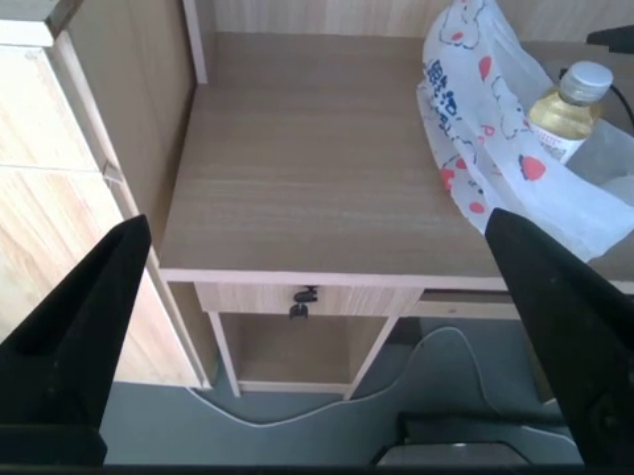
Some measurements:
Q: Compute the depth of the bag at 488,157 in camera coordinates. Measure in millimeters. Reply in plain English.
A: From the viewpoint of this photo, the bag at 488,157 is 463 millimeters away.
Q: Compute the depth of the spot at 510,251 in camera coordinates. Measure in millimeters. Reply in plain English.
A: From the viewpoint of this photo, the spot at 510,251 is 120 millimeters away.
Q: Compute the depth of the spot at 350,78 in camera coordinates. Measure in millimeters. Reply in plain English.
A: From the viewpoint of this photo, the spot at 350,78 is 632 millimeters away.
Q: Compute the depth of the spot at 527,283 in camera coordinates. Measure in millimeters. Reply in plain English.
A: From the viewpoint of this photo, the spot at 527,283 is 113 millimeters away.
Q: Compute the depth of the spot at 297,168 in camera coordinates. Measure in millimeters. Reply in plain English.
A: From the viewpoint of this photo, the spot at 297,168 is 521 millimeters away.
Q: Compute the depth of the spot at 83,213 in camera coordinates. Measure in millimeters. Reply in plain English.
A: From the viewpoint of this photo, the spot at 83,213 is 413 millimeters away.
